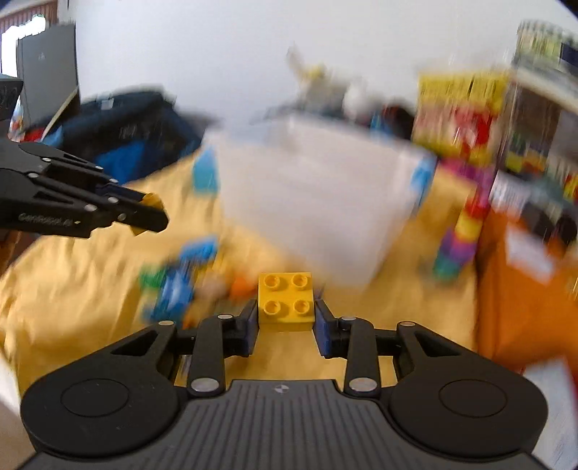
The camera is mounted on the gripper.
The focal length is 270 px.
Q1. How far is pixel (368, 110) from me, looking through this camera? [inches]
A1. Around 25.0 inches.

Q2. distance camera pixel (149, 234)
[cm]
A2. Roughly 37.2 centimetres from the viewpoint.

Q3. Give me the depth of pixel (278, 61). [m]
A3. The depth is 0.771 metres.

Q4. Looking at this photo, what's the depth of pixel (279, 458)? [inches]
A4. It's about 1.4 inches away.

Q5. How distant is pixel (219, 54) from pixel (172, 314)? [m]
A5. roughly 0.968 metres

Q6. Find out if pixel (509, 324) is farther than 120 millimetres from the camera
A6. Yes

